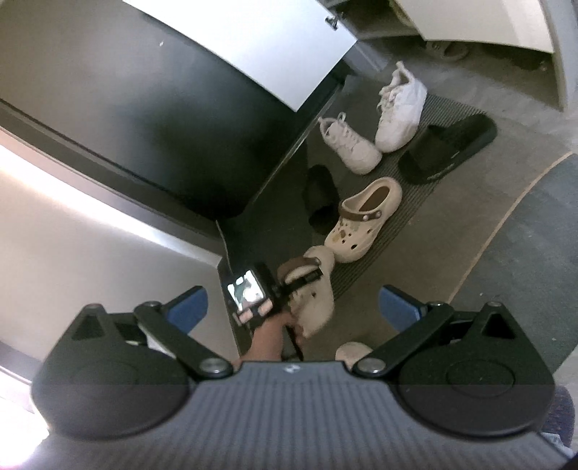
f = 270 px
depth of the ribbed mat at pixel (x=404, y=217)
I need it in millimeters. ~618 mm
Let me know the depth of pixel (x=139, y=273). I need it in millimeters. ~775 mm
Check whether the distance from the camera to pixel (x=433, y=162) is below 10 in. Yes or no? no
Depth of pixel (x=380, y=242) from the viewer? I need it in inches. ~25.4 in
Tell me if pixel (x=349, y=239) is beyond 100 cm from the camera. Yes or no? no
